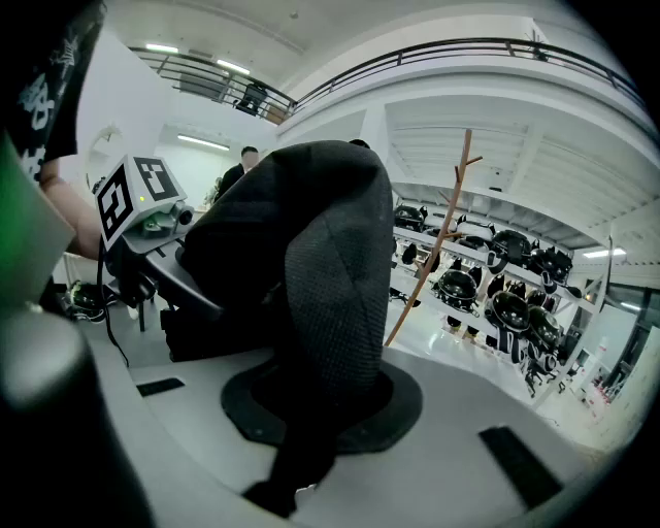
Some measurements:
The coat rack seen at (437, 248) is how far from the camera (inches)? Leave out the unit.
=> 27.9
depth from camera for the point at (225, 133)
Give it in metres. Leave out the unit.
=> 2.410
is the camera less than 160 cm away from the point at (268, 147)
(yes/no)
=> No.
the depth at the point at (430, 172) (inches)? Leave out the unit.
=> 103.9
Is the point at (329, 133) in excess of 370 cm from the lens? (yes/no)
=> No.
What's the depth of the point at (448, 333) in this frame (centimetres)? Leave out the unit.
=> 135.3
